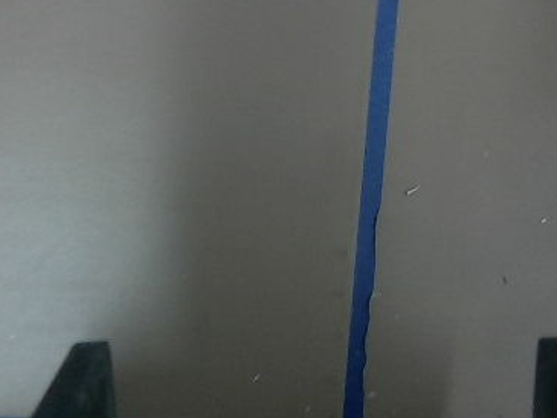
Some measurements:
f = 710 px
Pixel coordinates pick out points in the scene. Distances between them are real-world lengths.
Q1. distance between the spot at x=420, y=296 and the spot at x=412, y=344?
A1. 0.023 m.

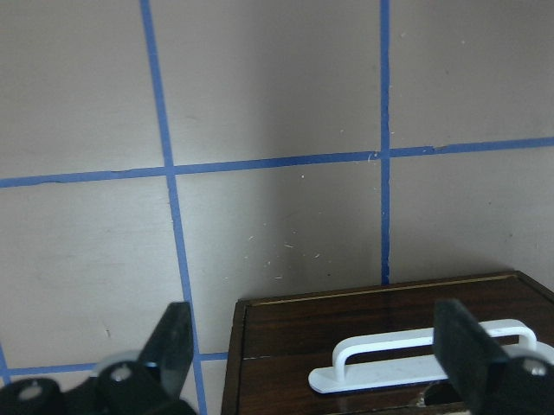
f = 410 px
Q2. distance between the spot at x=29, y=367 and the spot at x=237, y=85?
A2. 0.427 m.

